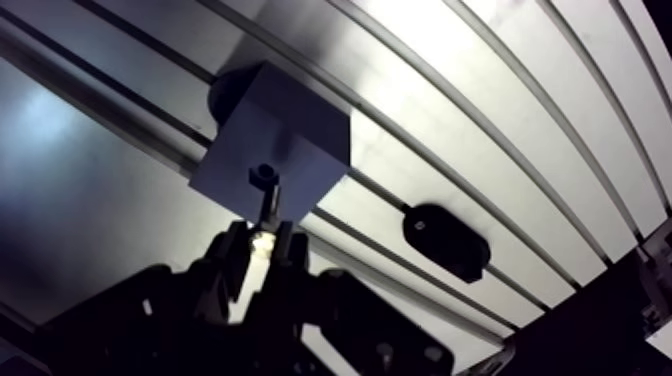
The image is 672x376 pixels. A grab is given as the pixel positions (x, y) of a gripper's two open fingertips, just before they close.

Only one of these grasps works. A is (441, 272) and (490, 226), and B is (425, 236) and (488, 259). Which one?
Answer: A

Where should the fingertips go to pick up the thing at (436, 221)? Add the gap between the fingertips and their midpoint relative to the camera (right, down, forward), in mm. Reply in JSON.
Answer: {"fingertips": [[424, 267], [493, 228]], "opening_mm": 76, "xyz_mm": [118, 47, 341]}

